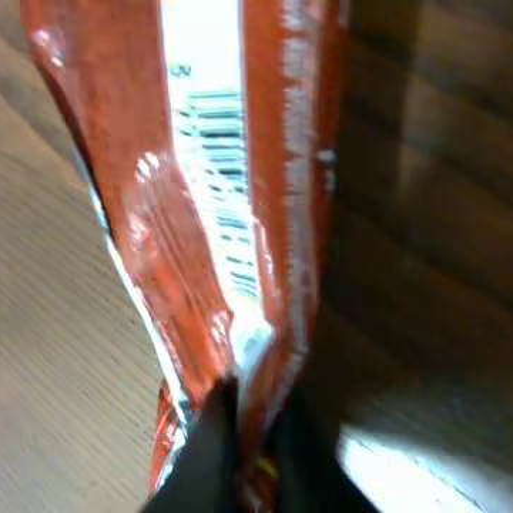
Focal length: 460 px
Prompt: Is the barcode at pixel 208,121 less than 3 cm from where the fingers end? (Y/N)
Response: N.

